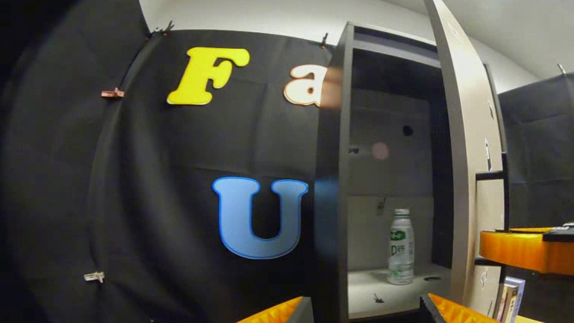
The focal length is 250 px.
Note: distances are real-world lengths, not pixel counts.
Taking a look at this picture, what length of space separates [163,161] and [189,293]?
1.795ft

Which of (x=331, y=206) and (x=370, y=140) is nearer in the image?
(x=331, y=206)

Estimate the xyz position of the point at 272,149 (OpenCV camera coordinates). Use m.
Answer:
(-0.057, -0.050, 0.908)

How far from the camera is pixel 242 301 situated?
754 millimetres

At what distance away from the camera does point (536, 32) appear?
3.014ft

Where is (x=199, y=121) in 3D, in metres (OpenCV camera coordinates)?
(-0.348, -0.176, 0.901)

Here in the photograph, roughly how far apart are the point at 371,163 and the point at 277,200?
361mm

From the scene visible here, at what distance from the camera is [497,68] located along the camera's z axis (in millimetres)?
1379

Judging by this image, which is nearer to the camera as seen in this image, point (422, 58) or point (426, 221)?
point (422, 58)

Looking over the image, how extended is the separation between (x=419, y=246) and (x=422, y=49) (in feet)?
2.162

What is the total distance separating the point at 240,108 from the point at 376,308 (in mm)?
868

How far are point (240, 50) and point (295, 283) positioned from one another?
1.109 meters

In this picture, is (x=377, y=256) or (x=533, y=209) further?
(x=533, y=209)

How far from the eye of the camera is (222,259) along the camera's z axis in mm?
787

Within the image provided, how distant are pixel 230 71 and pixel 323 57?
1.426 feet

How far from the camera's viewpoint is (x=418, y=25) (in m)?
1.335

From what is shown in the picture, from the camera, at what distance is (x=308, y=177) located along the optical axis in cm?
89.3

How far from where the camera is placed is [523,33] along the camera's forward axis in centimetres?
103.0

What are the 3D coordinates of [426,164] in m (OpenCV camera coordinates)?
(0.448, 0.004, 0.699)

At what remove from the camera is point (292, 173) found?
0.890 metres

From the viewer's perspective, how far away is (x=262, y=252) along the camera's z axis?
2.640 feet
